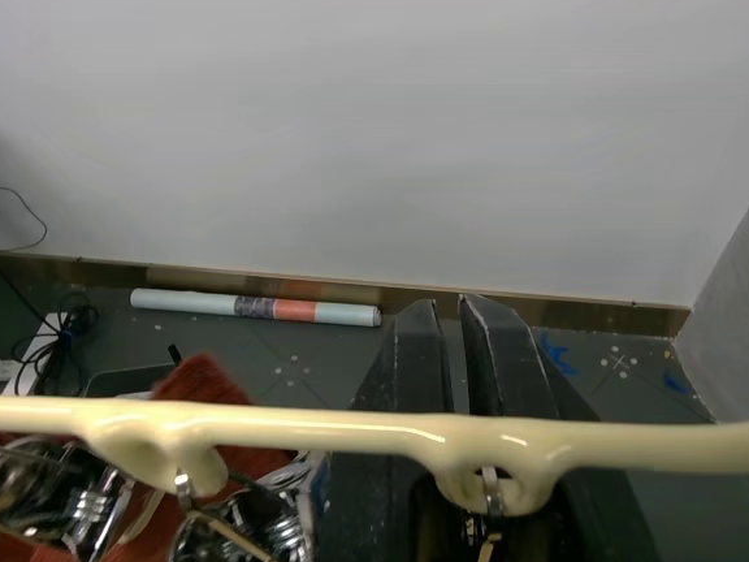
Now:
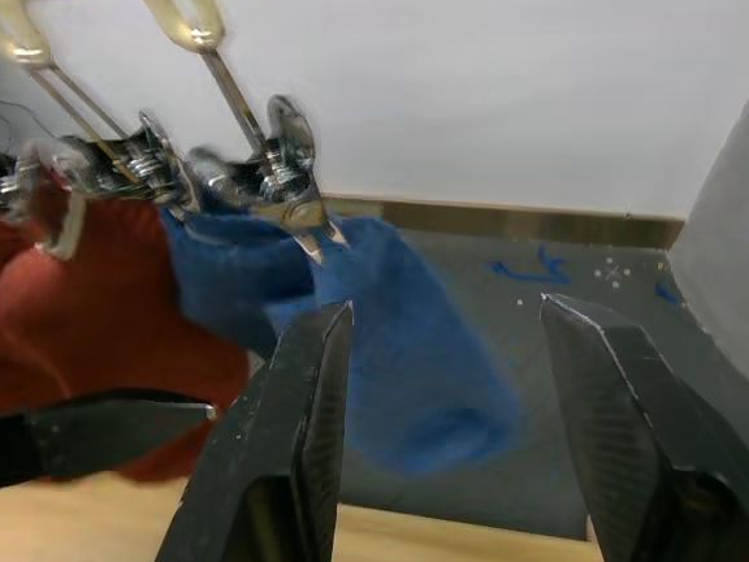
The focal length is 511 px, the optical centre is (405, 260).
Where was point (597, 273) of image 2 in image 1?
[603, 362]
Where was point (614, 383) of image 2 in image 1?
on the gripper
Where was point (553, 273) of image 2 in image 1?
[558, 363]
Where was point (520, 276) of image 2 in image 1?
hidden
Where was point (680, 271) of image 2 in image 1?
[689, 361]
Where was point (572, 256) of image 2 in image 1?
[577, 344]
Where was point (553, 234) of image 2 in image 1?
[556, 321]
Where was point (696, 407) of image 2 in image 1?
on the gripper
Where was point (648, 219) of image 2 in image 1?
[653, 307]
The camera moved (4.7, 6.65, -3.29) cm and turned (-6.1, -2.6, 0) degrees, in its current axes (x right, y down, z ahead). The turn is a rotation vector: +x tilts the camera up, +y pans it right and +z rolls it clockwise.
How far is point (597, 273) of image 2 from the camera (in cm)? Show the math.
Match in image 1: (603, 362)
Lens distortion: small
With the camera's turn undone = (603, 362) rotated by (6.1, 2.6, 0) degrees = (627, 308)
Parallax in y = 308 - 273 = 35 px
Pixels from centre = 308 - 260 = 48 px
Depth = (focal length * move down - pixels from centre * move ahead) / parallax = (511 * 6.65 - 48 * (-3.29)) / 35 = (3398.15 - (-157.92)) / 35 = 3556.07 / 35 = 101.6 cm
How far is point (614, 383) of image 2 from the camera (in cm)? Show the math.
Match in image 1: it moves with the camera, so can't triangulate
Depth: about 7.2 cm
